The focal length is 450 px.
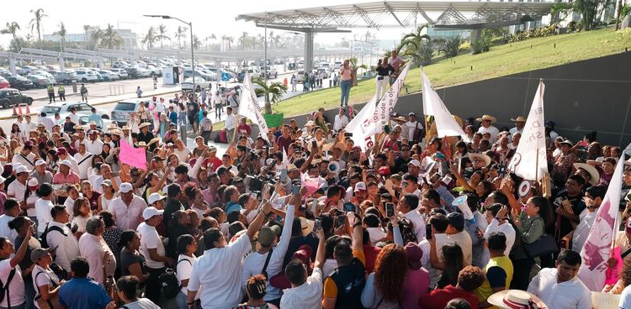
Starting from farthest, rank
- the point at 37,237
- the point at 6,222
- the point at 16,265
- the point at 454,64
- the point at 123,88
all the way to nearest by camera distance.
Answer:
the point at 123,88 → the point at 454,64 → the point at 37,237 → the point at 6,222 → the point at 16,265

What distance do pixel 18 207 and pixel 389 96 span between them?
6.59 metres

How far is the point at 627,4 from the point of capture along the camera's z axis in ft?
72.3

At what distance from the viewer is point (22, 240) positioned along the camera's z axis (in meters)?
5.13

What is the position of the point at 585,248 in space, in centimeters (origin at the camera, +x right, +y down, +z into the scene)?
(280, 98, 465)

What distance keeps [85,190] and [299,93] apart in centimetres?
2751

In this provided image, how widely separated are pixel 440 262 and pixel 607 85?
9.93 m

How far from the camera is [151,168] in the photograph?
8.32 meters

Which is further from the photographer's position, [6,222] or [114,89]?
[114,89]

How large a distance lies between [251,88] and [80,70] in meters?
53.7

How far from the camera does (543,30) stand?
1032 inches

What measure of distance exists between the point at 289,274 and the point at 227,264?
94cm

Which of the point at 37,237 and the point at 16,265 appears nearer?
the point at 16,265

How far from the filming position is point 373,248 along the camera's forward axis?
178 inches

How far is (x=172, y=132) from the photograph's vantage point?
1111cm

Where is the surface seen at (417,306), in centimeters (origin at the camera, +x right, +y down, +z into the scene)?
(90, 134, 395)

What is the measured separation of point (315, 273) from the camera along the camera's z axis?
4.04 metres

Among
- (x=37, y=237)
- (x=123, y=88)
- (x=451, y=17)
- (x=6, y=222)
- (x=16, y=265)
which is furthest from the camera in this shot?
(x=123, y=88)

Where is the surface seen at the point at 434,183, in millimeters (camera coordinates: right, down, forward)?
(1826, 445, 6903)

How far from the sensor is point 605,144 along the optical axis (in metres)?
11.7

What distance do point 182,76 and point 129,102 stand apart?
101 ft

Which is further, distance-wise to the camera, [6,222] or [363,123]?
[363,123]

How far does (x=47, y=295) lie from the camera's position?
4468 mm
